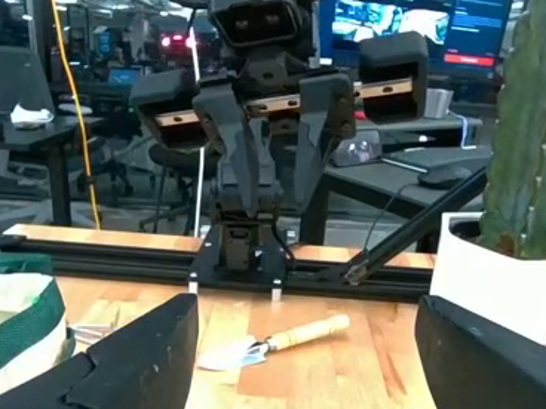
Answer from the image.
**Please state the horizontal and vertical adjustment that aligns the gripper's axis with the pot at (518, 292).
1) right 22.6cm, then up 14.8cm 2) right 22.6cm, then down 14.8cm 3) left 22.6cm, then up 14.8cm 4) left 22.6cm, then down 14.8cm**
2

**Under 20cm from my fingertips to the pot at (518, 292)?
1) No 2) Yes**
1

